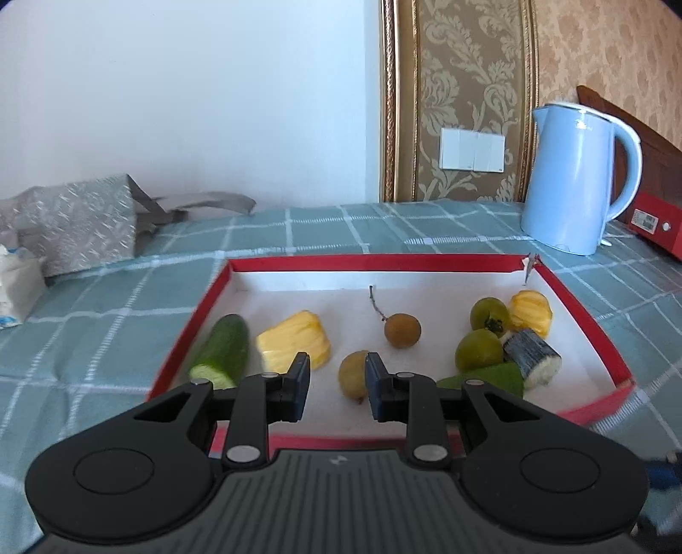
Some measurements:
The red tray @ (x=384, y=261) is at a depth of 0.300 meters.
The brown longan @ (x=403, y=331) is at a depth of 0.226 meters.
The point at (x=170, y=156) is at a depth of 0.586 meters.
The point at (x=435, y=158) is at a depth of 0.608 meters.
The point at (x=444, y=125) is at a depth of 0.575 meters.
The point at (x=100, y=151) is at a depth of 0.532 meters.
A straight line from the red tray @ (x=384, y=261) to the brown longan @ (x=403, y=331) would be 0.093 meters long.
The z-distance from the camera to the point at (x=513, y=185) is 0.668 meters.
